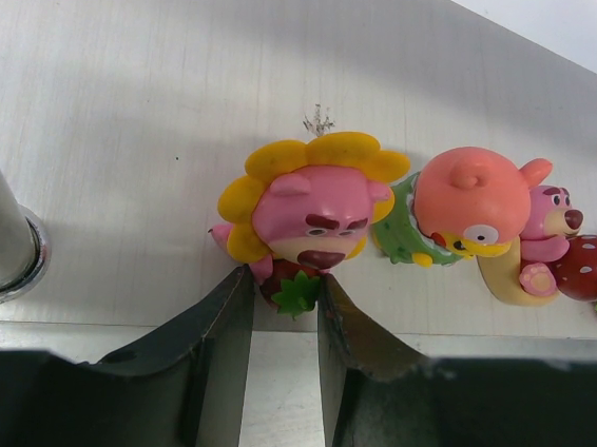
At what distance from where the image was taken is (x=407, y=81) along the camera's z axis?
0.217 meters

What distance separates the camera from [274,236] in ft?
0.381

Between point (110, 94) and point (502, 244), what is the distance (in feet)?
0.479

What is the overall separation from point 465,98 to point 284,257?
0.169 metres

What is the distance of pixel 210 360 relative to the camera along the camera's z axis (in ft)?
0.251

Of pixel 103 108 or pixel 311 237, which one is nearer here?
pixel 311 237

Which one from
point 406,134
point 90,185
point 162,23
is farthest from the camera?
point 406,134

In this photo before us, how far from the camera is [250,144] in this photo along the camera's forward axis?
16.7cm

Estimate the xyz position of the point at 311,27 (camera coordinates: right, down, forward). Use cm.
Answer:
(0.6, -9.1, 19.5)

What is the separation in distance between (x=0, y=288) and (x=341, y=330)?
0.320ft

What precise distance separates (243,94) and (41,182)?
0.267 feet

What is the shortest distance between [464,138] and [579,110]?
0.128 metres

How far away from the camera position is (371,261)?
0.591 ft

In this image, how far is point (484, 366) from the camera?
3.2cm

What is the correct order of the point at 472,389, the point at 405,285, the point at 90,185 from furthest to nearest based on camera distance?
the point at 405,285 → the point at 90,185 → the point at 472,389

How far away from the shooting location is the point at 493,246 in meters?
0.141

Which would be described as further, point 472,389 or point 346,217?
point 346,217

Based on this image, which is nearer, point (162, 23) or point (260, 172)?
point (260, 172)

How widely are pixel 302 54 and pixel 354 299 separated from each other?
0.112 meters

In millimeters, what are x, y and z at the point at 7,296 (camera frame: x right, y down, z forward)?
(-84, 21, 118)

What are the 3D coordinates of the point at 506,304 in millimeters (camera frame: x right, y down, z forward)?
(107, 41, 210)

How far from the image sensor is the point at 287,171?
111 millimetres

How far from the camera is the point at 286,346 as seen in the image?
223 mm
